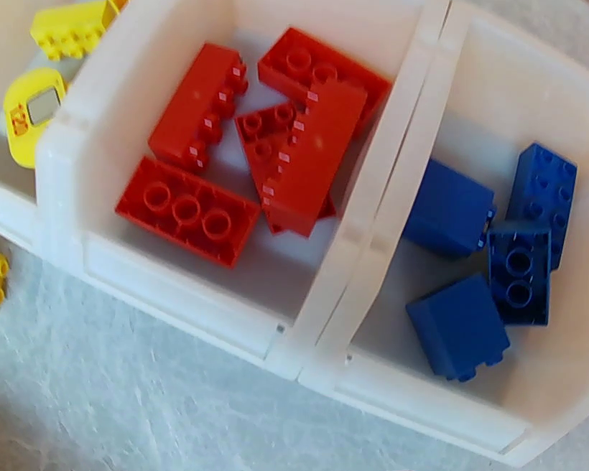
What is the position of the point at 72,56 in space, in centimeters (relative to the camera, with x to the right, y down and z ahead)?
(-13.4, -11.2, 25.9)

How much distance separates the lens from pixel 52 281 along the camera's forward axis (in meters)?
0.235

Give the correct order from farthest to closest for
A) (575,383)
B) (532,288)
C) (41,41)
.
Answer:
(41,41) → (532,288) → (575,383)

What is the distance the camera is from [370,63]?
247mm

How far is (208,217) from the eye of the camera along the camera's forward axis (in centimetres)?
21.9

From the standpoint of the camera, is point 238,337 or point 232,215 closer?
point 238,337

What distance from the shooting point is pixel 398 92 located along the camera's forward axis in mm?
179

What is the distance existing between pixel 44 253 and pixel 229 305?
0.094m

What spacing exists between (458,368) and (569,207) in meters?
0.112

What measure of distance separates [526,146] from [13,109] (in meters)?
0.287

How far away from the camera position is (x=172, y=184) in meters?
0.227

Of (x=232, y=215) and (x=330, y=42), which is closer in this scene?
(x=232, y=215)

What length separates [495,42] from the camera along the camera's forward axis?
193 mm

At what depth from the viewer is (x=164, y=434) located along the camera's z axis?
8.64 inches

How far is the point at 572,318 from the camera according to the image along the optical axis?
0.638ft

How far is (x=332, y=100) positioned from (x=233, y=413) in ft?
0.501

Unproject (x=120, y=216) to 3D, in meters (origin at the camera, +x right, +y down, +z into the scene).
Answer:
(-0.083, -0.009, 0.223)

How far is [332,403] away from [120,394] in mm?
107

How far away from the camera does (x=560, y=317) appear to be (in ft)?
0.678

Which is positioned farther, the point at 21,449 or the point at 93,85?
the point at 21,449

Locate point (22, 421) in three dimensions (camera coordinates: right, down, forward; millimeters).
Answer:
(-146, 102, 217)

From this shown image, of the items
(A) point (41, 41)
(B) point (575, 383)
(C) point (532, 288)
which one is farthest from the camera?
(A) point (41, 41)

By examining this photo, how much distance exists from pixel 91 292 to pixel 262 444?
11.7 centimetres
